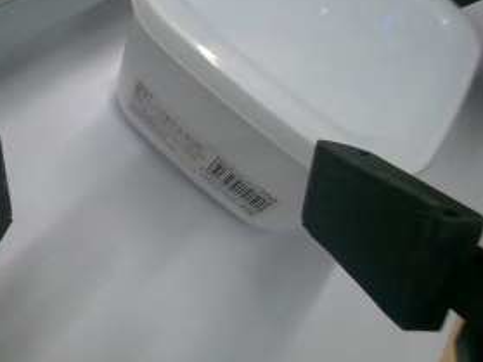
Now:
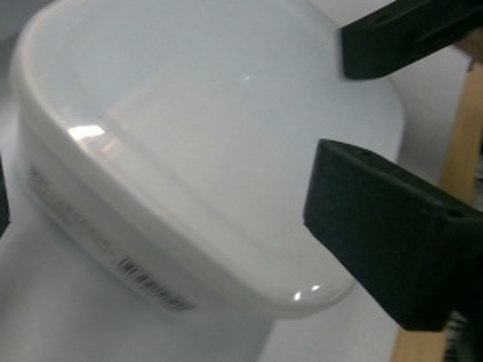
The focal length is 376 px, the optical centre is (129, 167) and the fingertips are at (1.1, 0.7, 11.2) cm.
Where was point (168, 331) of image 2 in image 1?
[247, 243]
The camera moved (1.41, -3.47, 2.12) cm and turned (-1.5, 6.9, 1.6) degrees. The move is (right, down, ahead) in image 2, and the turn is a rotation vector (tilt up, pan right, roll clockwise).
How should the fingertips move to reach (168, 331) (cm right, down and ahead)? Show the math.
Same point in image 1: (247, 243)
Lens distortion: small
Without the rotation = (247, 243) rotated by (1.5, -6.9, -1.6) degrees = (200, 228)
Shift in y = 228 - 331 = -103 px
Pixels from centre = 228 - 167 = 61 px
Depth = (focal length · move down - pixels from centre · move ahead) / shift = (376 · (-3.47) - 61 · 2.12) / (-103) = (-1304.72 - 129.32) / (-103) = -1434.04 / (-103) = 13.9 cm
Right of the camera = (x - centre x) · depth / focal length = (168 - 129) · 13.9 / 376 = 1.4 cm
Down from the camera = (y - centre y) · depth / focal length = (331 - 167) · 13.9 / 376 = 6.1 cm
Offset = (right, down, depth) - fingertips = (1.4, 6.1, 13.9) - (1.1, 0.7, 11.2) = (0.3, 5.4, 2.7) cm
Is that point where the fingertips would close? no
